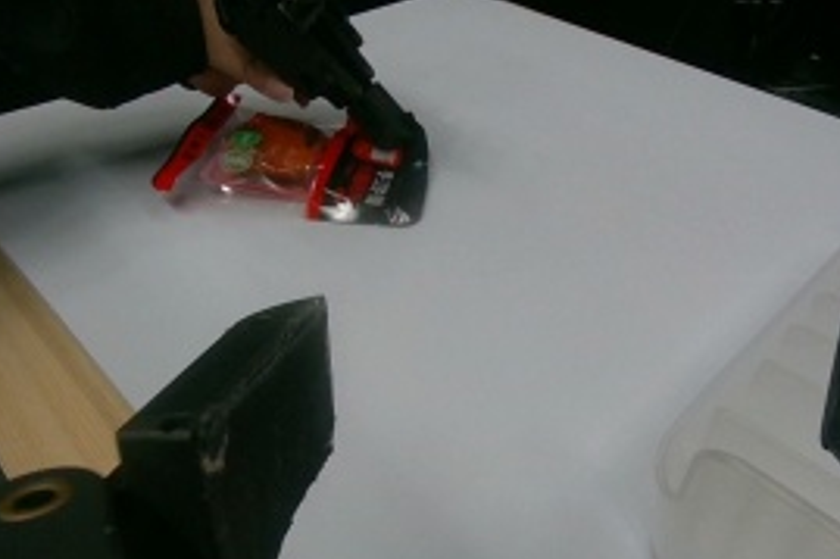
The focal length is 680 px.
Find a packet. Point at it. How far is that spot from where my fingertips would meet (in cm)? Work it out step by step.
Where the fingertips would meet: pixel (564, 360), depth ≈ 11.2 cm
Packet: pixel (248, 154), depth ≈ 41.5 cm
Forward = object depth - fingertip depth = 41.5 - 11.2 = 30.3 cm
Right of the fingertips ≈ -16.9 cm
Down from the fingertips ≈ -10.4 cm
Total distance = √(forward² + right² + down²) = √(30.3² + (-16.9)² + (-10.4)²) = 36.2 cm
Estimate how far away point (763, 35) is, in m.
1.89
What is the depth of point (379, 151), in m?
0.43
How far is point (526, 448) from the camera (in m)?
0.28
